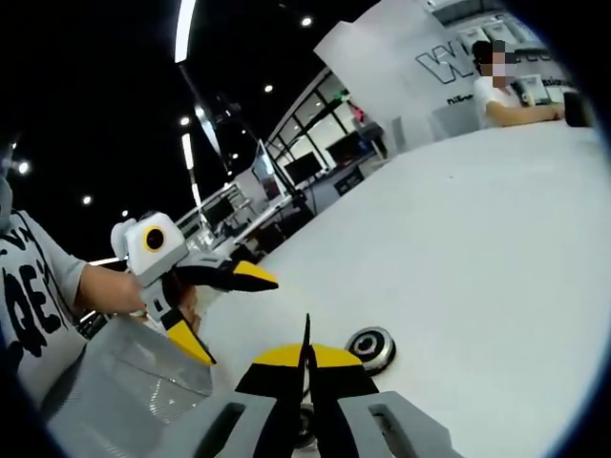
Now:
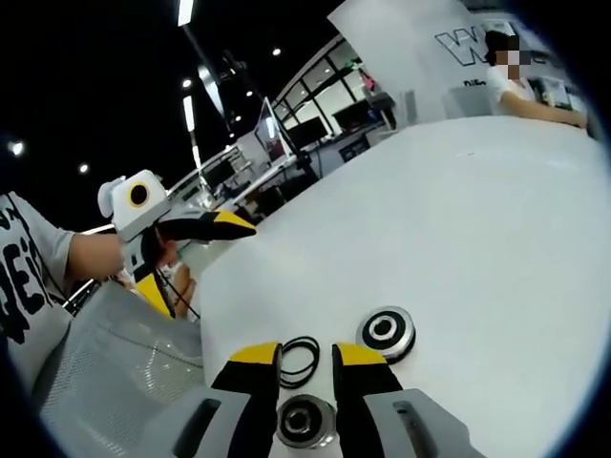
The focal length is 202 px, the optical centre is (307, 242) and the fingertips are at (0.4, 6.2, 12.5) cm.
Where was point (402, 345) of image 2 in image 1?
[382, 357]
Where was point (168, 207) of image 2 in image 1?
[185, 252]
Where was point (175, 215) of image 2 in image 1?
[192, 261]
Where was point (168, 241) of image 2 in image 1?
[187, 286]
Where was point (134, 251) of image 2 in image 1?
[155, 296]
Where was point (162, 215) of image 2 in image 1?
[180, 260]
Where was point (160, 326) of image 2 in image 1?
[170, 357]
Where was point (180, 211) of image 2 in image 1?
[197, 257]
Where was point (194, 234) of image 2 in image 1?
[213, 281]
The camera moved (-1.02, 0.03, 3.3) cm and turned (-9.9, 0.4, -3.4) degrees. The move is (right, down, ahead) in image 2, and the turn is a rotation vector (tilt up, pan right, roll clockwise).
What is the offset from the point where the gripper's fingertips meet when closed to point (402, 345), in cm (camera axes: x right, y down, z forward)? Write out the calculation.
In image 1: (382, 357)
Lens distortion: too large to triangulate
Depth by eye: about 10.9 cm
Right of the camera: about 6.2 cm
Down from the camera: about 6.7 cm
Offset = (right, down, depth) - fingertips = (6.2, 6.7, 10.9) - (0.4, 6.2, 12.5) = (5.8, 0.5, -1.6) cm
Between the fingers? no
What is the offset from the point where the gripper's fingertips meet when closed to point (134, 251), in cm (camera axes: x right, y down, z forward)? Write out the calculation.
In image 1: (155, 296)
Lens distortion: too large to triangulate
Depth by eye: about 15.1 cm
Right of the camera: about -18.0 cm
Down from the camera: about 0.9 cm
Offset = (right, down, depth) - fingertips = (-18.0, 0.9, 15.1) - (0.4, 6.2, 12.5) = (-18.4, -5.3, 2.6) cm
Between the fingers? no
